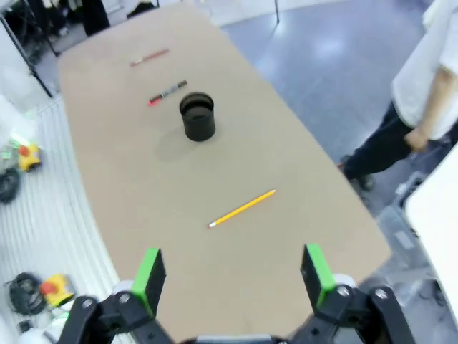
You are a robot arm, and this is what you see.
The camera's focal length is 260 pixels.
The z-distance from the camera to the pen holder at (196, 105) is 63.1 centimeters.
The estimated width of the pen holder at (196, 105) is 7.3 centimeters.
The yellow pencil at (270, 193) appears at a camera distance of 60.4 centimeters.
